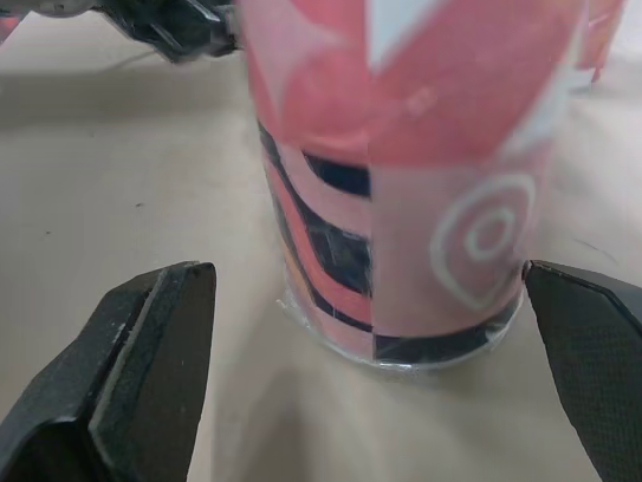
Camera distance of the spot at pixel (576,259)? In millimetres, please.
140
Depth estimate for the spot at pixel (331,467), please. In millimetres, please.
97
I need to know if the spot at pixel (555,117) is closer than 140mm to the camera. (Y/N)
Y
